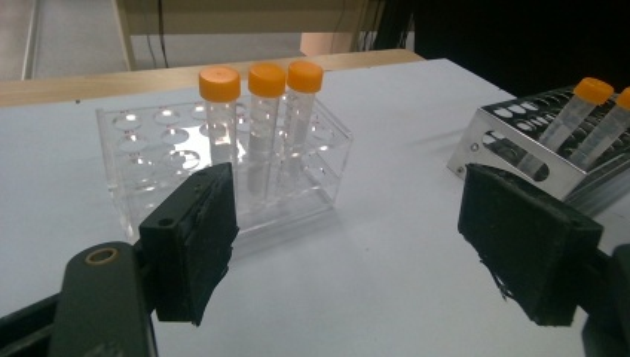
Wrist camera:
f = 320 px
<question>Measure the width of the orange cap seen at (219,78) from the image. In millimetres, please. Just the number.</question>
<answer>20</answer>
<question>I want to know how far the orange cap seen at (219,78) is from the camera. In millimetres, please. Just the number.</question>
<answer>163</answer>
